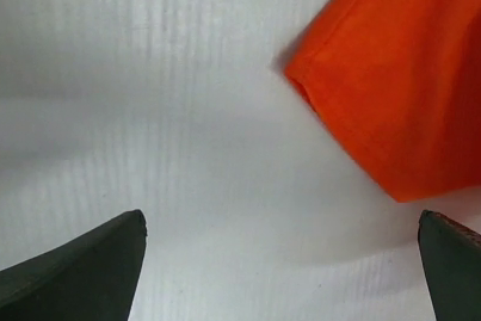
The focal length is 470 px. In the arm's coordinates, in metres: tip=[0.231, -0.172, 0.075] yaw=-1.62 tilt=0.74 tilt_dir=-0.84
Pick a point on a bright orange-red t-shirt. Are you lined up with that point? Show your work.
Bright orange-red t-shirt: pixel (478, 57)
Going straight down, the gripper lands at: (196, 158)
Offset right in the picture ~ 0.170 m
Offset up in the picture ~ 0.029 m
Picture right, in the arm's axes = (cos(yaw), sin(yaw)) = (cos(-1.62), sin(-1.62)) = (-0.049, -0.999)
Picture up, in the arm's axes = (-sin(yaw), cos(yaw)) = (0.999, -0.049)
Move = offset right * picture right + offset up * picture up = 0.170 * (-0.049, -0.999) + 0.029 * (0.999, -0.049) = (0.021, -0.171) m
New position = tip + move = (0.231, -0.172) + (0.021, -0.171) = (0.252, -0.343) m
Distance to move = sqrt(0.021**2 + (-0.171)**2) = 0.172 m
Lined up (within 0.02 m)? 0.172 >= 0.02, so no
